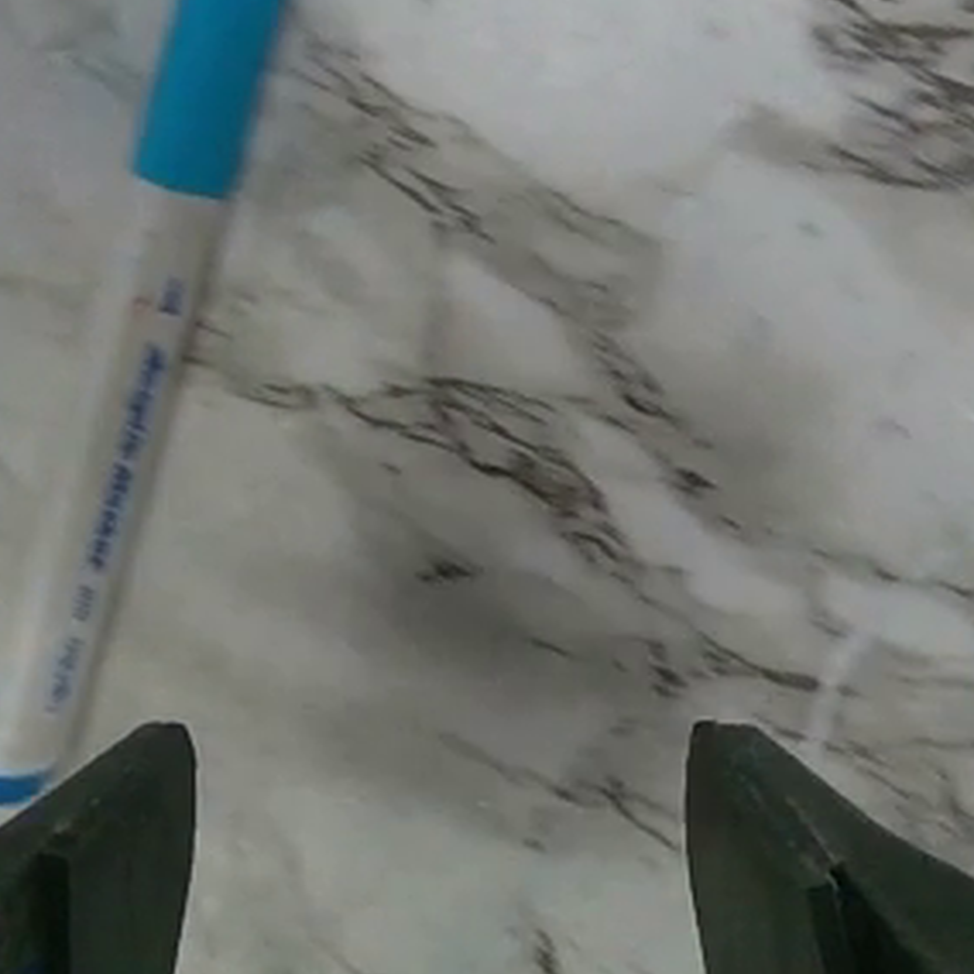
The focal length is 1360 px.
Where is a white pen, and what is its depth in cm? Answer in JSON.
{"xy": [204, 94], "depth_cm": 16.4}
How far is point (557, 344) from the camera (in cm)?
17.8
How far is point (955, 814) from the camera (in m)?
0.193
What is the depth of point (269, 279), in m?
0.179
